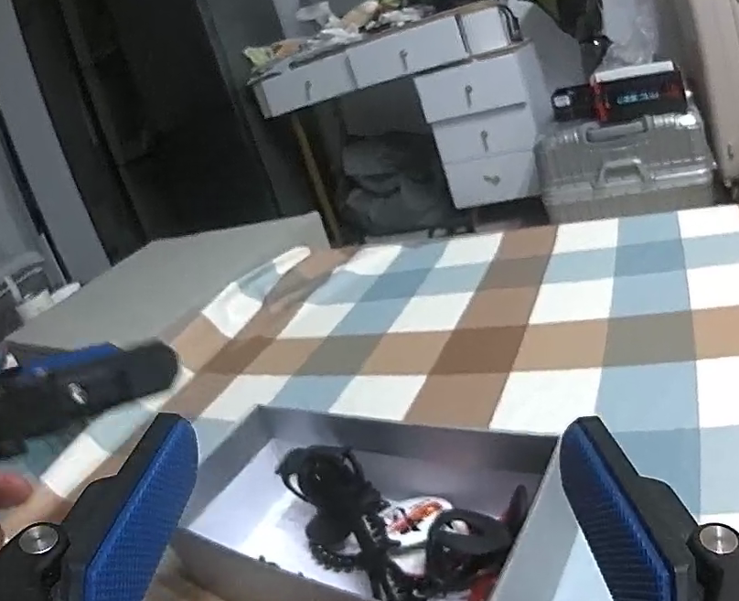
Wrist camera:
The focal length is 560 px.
> Of the two, the jewelry @ column 393, row 528 and the white desk @ column 458, row 91, which one is farther back?
The white desk
> What's the range from the camera to the spot at column 172, row 135? A rough figure will do. Say it as you would aloud.
Two hundred twenty-one centimetres
> Identify the one closer to the camera: the spot at column 577, row 446 or the spot at column 207, row 100.
The spot at column 577, row 446
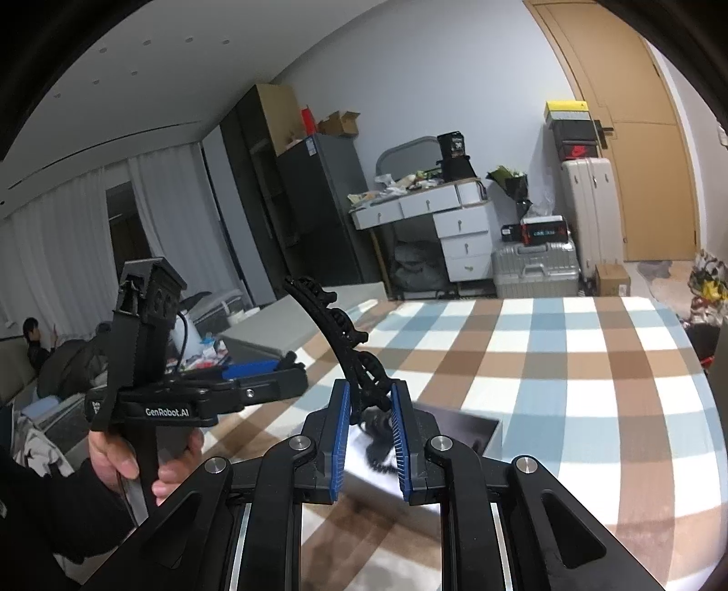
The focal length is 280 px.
> Of the two, the spot at column 429, row 537 and the spot at column 337, row 282, which one is farther back?
The spot at column 337, row 282
> What's the range from the camera to the spot at column 418, row 273? A rough figure will do. Say it as you would aloud.
Two hundred two centimetres
> Identify the one closer to the camera: the spot at column 363, row 176 or the spot at column 500, row 118.
The spot at column 500, row 118
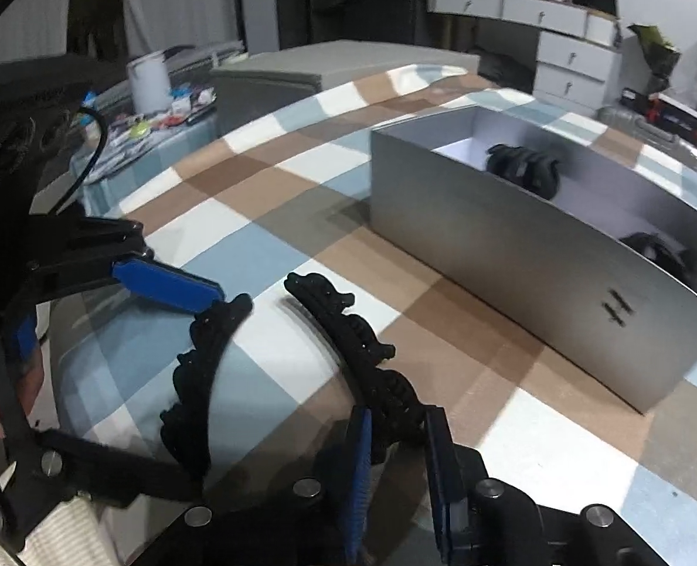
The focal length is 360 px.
> Of the two, the cluttered side table @ column 148, row 150 and the silver open box @ column 536, row 268, which one is farther back?
The cluttered side table
> What's the range from the camera to the spot at column 570, row 135? A rough figure will do. Say it as you would aloud.
Thirty-six centimetres
> Identify the one closer to the camera: the spot at column 561, row 340 or the spot at column 597, row 217.
The spot at column 561, row 340
